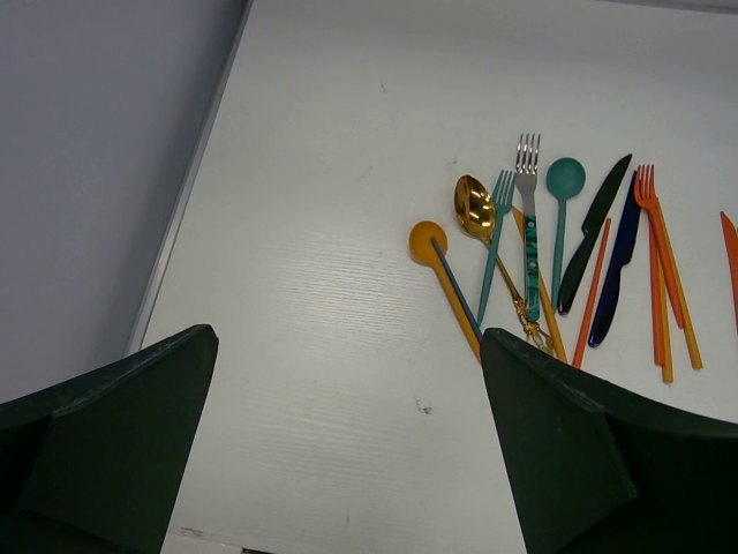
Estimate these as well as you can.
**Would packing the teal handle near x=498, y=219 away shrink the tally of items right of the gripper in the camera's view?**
yes

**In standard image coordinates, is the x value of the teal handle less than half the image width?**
no

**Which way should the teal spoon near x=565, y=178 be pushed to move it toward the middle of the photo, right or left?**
left

